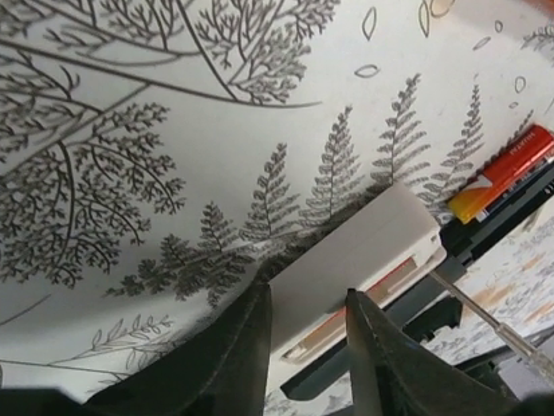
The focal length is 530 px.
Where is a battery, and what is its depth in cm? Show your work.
Position in the image: (535, 144)
Edges: (456, 217), (550, 133)
Size in the image = sqrt((550 - 456)^2 + (217 - 133)^2) = 126 px
True size: about 4.3 cm
Depth = focal length * true size / size in the image = 530 * 4.3 / 126 = 18.1 cm
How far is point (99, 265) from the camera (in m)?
0.114
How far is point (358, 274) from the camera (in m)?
0.152
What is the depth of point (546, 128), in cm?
19.5
